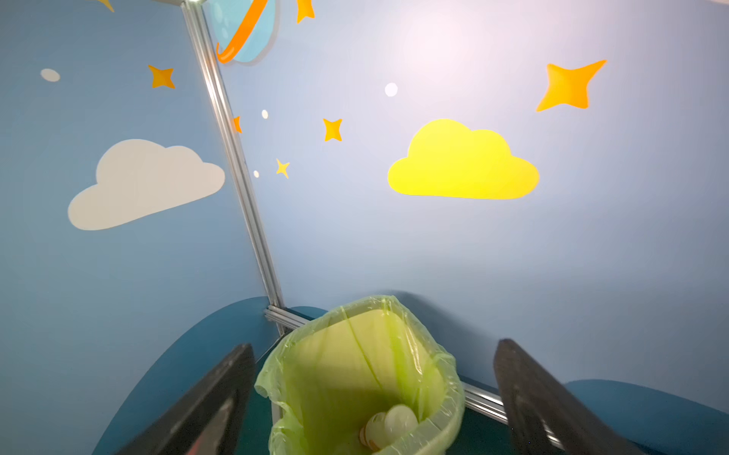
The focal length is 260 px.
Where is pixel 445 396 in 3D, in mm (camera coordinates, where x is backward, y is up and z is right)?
(-327, -225, 100)

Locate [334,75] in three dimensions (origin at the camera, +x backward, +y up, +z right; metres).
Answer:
(-0.490, 0.241, -0.063)

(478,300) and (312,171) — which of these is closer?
(478,300)

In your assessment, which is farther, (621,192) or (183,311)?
(183,311)

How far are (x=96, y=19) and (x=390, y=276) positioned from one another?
0.767 meters

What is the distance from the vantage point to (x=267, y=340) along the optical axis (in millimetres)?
851

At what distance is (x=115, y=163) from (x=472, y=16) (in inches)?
27.82

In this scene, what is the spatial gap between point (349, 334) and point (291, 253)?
0.349 m

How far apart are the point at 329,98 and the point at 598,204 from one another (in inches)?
18.70

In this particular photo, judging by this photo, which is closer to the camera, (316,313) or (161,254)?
(161,254)

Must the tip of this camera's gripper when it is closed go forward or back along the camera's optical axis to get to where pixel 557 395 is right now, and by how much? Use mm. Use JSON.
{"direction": "back", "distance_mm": 29}

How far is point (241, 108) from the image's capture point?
0.658m

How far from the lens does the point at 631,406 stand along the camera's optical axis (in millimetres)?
428

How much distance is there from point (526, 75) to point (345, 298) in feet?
2.016

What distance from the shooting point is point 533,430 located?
3.03 inches

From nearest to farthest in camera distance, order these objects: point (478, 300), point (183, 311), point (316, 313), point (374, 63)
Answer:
1. point (374, 63)
2. point (478, 300)
3. point (183, 311)
4. point (316, 313)

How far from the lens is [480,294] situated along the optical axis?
498 mm

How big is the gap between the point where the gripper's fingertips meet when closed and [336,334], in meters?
0.438

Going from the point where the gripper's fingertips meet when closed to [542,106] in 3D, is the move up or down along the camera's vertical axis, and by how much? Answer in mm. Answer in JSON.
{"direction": "up", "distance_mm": 182}

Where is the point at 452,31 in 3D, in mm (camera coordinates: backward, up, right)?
(-372, 242, 123)

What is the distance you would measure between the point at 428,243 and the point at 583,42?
35.7 centimetres

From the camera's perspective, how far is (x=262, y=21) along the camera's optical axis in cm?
53.2

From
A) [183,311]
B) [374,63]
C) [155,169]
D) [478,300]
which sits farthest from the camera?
[183,311]

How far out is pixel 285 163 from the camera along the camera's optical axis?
25.38 inches

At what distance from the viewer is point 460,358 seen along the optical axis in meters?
0.581

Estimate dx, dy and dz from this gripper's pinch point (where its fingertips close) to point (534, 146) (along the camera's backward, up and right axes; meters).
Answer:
(-0.275, 0.136, 0.243)

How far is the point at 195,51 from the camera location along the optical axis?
0.636 metres
